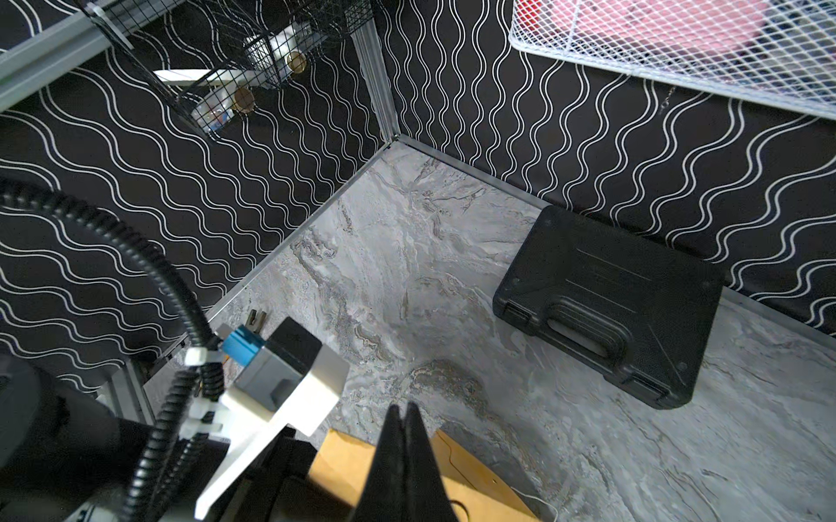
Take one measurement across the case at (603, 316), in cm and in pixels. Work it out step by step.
True size ≈ 18.9 cm
Opposite edges: (586, 364), (633, 234)
Size in pixels = √((633 - 586)² + (364 - 234)²) = 138 px
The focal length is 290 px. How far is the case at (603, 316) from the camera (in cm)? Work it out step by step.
Distance from the camera = focal length · true size / size in pixels = 290 · 18.9 / 138 = 39.7 cm
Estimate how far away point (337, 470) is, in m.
0.17
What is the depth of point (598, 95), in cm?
40.3
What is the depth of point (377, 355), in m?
0.48
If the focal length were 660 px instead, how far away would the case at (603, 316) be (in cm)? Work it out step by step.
Distance from the camera = focal length · true size / size in pixels = 660 · 18.9 / 138 = 90.4 cm
